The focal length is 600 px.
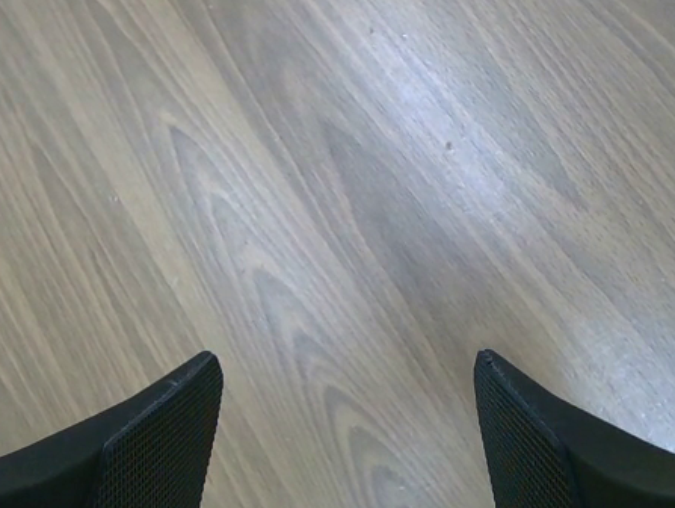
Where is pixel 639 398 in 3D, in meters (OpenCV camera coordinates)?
(0.120, 0.057, 0.226)

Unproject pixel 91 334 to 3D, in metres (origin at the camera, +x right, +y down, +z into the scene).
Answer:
(-0.127, 0.042, 0.311)

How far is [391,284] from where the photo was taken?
26.4cm

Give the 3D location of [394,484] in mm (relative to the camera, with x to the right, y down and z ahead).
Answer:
(25, 100, 252)

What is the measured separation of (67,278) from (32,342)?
40mm

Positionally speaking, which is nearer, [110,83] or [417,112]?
[417,112]

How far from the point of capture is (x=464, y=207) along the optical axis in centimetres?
25.8

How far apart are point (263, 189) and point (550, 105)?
13.6cm

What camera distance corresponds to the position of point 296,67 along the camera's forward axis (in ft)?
0.959

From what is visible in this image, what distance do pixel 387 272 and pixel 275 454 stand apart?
0.098 meters

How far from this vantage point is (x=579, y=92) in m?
0.249

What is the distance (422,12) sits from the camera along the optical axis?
0.905 feet

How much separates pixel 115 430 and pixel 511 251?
0.628ft

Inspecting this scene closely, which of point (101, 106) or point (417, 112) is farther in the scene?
point (101, 106)

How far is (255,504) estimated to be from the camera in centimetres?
27.1

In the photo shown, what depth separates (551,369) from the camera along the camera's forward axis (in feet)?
0.782

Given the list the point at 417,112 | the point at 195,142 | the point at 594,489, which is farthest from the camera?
the point at 195,142

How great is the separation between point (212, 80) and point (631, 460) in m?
0.277

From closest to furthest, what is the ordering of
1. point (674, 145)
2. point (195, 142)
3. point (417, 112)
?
1. point (674, 145)
2. point (417, 112)
3. point (195, 142)

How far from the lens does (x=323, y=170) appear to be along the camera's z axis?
281mm

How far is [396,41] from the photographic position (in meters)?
0.278

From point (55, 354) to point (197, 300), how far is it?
89mm

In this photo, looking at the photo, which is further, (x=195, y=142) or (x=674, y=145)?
(x=195, y=142)
